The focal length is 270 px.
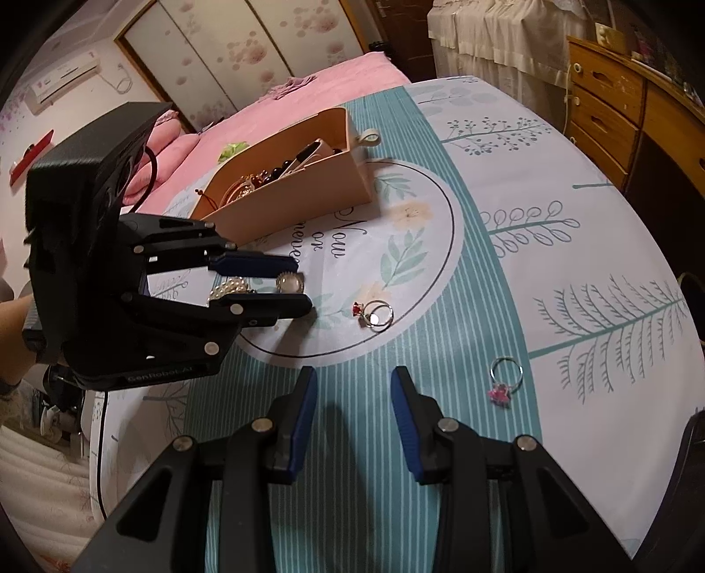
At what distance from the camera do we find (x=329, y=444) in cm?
12.4

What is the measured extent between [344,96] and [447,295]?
0.953 m

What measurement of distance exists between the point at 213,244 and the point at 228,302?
1.96 inches

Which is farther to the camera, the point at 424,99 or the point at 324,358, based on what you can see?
the point at 424,99

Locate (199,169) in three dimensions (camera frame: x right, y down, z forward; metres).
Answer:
(-0.701, -0.612, 0.975)

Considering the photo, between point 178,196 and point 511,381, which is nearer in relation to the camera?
point 511,381

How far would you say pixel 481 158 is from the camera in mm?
185

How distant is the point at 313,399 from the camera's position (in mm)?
107

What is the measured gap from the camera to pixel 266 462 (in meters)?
0.068

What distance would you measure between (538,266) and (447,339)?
7.1 cm

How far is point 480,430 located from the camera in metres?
0.102

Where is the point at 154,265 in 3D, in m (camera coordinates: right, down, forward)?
(-0.124, -0.024, 0.134)

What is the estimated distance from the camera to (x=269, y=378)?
6.14 inches

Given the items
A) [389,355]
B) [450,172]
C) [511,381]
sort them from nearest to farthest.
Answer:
[511,381], [389,355], [450,172]

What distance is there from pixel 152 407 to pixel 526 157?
1.314 ft

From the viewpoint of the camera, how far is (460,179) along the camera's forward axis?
18.0 cm

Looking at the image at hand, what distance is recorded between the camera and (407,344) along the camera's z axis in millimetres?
136
